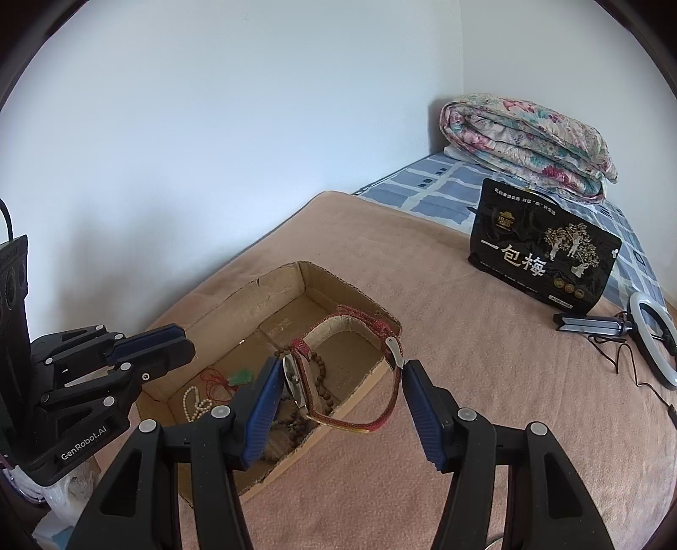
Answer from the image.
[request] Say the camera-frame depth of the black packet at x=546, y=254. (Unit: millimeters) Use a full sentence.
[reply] Seen from the camera, the black packet at x=546, y=254 lies at a depth of 285 millimetres.
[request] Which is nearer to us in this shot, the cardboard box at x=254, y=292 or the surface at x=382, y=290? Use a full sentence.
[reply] Of the cardboard box at x=254, y=292 and the surface at x=382, y=290, nearest the camera position is the cardboard box at x=254, y=292.
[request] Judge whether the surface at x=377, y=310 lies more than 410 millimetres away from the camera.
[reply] No
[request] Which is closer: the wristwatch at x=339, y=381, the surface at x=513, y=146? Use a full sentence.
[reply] Comparing how far the wristwatch at x=339, y=381 and the surface at x=513, y=146 are from the camera, the nearer is the wristwatch at x=339, y=381.
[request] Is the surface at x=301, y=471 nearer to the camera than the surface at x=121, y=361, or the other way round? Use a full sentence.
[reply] Between the surface at x=301, y=471 and the surface at x=121, y=361, the nearer to the camera turns out to be the surface at x=121, y=361.
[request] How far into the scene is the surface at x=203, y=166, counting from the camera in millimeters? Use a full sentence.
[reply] Seen from the camera, the surface at x=203, y=166 lies at a depth of 329 millimetres.
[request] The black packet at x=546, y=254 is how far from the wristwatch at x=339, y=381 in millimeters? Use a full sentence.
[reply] The actual distance between the wristwatch at x=339, y=381 and the black packet at x=546, y=254 is close to 333 millimetres.
